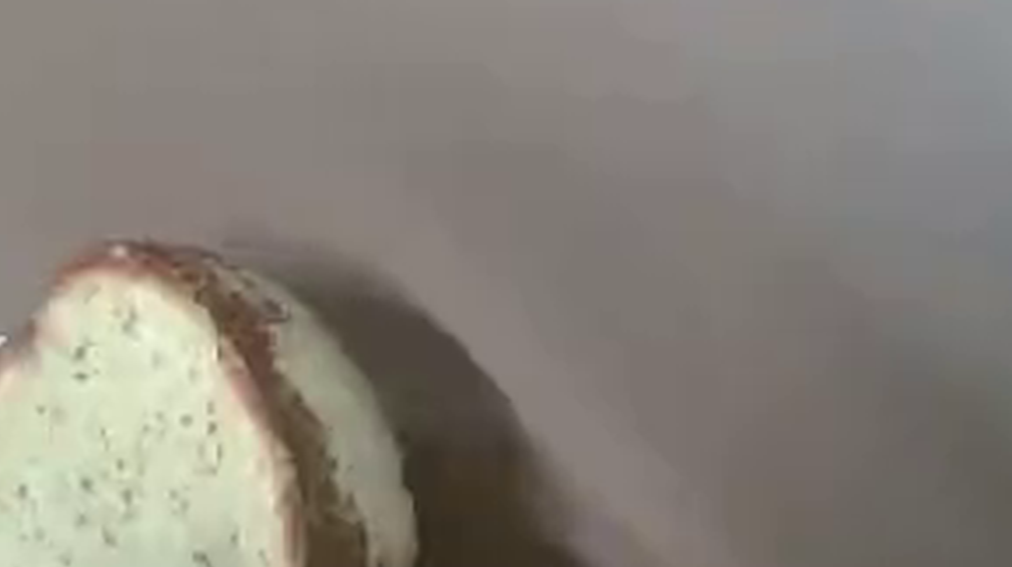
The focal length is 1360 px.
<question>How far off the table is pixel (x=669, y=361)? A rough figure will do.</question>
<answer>It's 0cm up.</answer>
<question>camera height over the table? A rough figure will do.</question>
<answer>The camera is at 19cm.</answer>
